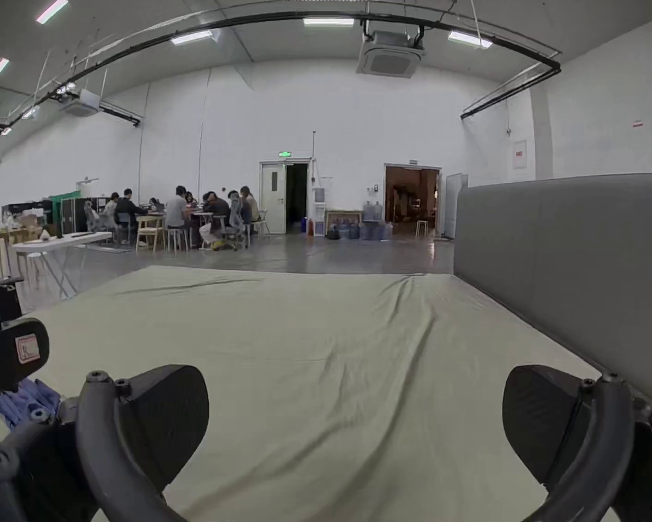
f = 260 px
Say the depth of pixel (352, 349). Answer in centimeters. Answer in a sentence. The distance between the lens and pixel (352, 349) is 69.3 cm.
